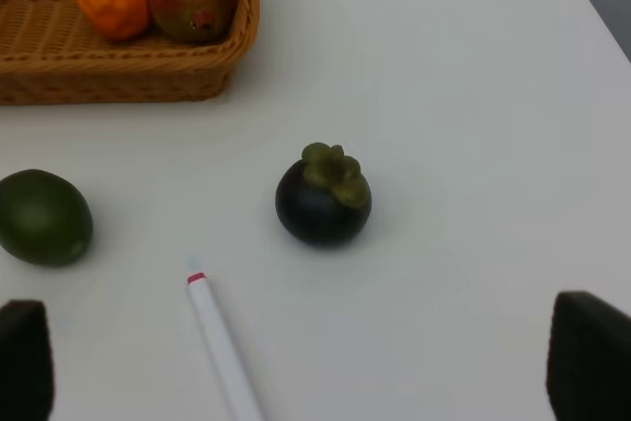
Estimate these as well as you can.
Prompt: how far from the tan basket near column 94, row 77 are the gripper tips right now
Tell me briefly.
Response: That's about 16.5 in.

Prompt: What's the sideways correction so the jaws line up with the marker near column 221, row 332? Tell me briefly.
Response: 1.5 in to the left or so.

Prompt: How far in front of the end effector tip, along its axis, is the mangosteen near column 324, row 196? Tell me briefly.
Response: 10.4 in.

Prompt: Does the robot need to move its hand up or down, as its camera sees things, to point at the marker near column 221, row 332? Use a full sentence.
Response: Shift down, then it points at the marker near column 221, row 332.

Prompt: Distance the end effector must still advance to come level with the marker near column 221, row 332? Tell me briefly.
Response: 8.7 in.

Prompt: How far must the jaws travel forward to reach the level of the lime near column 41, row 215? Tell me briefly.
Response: About 10.4 in.

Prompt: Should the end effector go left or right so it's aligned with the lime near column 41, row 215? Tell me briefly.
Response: Left, that's it.

